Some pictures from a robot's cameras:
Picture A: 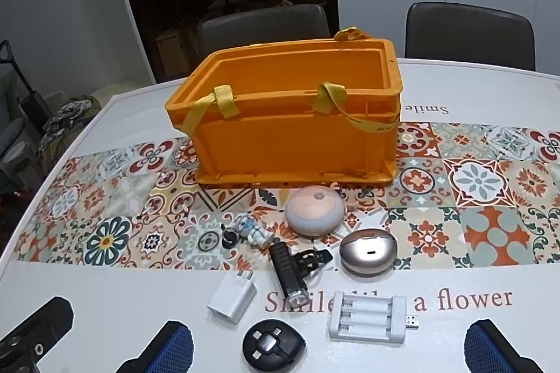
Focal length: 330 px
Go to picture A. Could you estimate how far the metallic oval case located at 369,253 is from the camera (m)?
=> About 0.352 m.
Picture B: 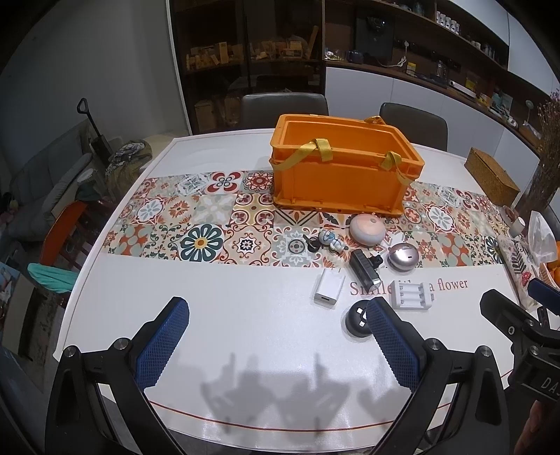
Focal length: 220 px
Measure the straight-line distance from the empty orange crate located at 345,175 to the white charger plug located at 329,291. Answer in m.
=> About 0.211 m.
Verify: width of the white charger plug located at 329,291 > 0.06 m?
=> No.
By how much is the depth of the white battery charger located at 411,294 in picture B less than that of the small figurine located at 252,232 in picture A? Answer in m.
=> 0.085 m.
